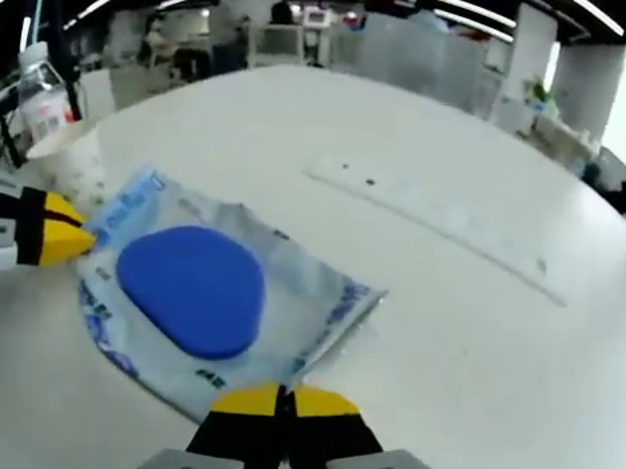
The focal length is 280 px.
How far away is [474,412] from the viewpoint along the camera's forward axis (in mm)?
119

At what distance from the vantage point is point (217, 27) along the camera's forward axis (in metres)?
2.560

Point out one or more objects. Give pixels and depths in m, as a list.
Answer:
- cup (80, 162): 0.155 m

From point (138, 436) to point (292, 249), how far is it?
0.141m

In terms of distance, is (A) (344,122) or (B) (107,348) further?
(A) (344,122)

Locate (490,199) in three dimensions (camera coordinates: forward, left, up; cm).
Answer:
(29.3, -21.4, 4.6)

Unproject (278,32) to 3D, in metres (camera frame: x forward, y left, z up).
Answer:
(2.106, 0.246, 1.864)

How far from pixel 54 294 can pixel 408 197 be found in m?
0.316

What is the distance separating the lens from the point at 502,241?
0.774ft

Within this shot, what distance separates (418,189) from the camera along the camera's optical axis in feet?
0.916

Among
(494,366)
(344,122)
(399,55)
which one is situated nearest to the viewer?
(494,366)

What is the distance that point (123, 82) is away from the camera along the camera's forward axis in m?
3.380

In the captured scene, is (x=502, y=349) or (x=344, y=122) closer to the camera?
(x=502, y=349)

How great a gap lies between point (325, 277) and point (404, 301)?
55 millimetres

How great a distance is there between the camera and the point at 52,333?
0.117 metres

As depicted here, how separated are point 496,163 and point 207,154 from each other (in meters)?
0.437

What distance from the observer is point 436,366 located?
140mm

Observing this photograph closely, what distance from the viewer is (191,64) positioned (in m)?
3.183
